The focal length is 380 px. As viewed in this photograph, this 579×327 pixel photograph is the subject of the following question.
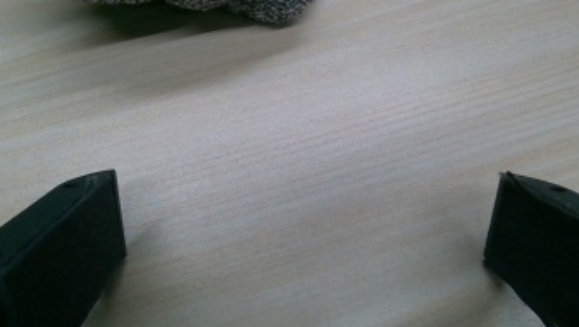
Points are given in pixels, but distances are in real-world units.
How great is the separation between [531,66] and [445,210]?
6.5 cm

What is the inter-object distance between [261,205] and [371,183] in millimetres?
32

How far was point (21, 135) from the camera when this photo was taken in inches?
4.40

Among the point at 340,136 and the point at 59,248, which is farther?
the point at 340,136

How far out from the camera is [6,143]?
11.0 cm

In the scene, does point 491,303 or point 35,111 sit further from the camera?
point 35,111

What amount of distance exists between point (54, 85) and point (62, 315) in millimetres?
86

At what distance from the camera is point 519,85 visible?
0.126 meters

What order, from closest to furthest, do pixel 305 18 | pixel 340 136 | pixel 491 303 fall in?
pixel 491 303 → pixel 340 136 → pixel 305 18

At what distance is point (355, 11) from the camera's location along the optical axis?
0.140 meters

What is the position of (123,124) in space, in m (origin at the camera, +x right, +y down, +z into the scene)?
(-0.052, -0.012, 0.115)

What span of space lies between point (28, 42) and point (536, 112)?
0.570 feet

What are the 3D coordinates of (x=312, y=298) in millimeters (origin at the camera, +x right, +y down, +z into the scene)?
(6, 34, 93)

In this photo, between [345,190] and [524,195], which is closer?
[524,195]

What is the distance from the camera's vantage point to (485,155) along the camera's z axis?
0.372ft

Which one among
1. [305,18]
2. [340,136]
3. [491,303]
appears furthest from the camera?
[305,18]

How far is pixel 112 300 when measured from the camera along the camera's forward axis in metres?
0.091

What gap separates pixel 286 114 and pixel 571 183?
0.085 m

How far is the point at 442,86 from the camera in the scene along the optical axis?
12.5cm

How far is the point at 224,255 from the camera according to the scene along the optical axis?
9.7 centimetres

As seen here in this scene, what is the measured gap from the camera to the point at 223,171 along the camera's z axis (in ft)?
0.355

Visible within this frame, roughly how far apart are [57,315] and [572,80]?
0.159m

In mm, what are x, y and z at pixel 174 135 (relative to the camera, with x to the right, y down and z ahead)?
(-35, -9, 113)
